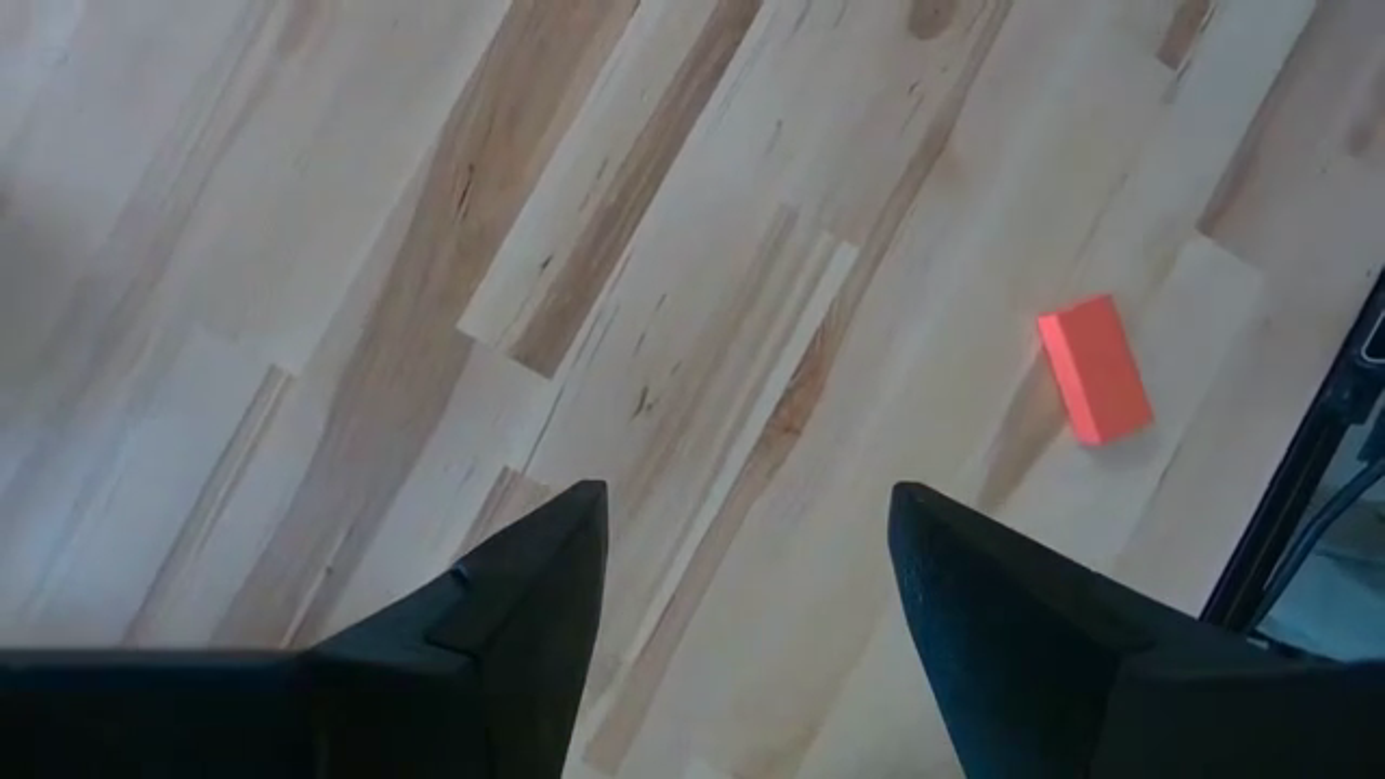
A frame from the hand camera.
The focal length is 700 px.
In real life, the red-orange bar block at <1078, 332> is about 61 millimetres long.
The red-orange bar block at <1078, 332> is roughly 33 millimetres across.
